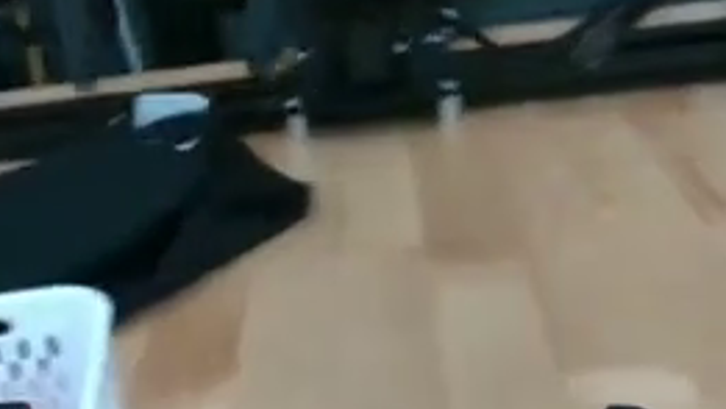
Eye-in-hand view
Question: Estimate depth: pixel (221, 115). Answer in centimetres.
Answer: 63.8

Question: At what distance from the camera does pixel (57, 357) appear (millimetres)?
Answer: 317

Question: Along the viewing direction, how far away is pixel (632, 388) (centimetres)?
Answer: 37.5

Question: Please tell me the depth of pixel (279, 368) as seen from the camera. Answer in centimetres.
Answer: 40.5

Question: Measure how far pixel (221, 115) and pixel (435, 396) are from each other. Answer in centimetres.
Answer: 32.3

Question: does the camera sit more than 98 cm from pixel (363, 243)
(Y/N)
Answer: N

